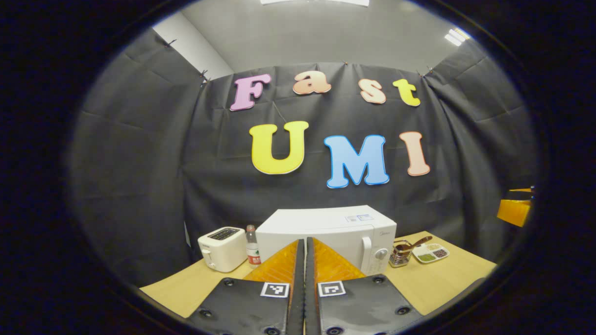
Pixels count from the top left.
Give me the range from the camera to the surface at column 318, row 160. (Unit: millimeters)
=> 847mm
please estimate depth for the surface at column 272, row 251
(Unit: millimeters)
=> 425mm
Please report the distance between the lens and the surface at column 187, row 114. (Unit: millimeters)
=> 891mm
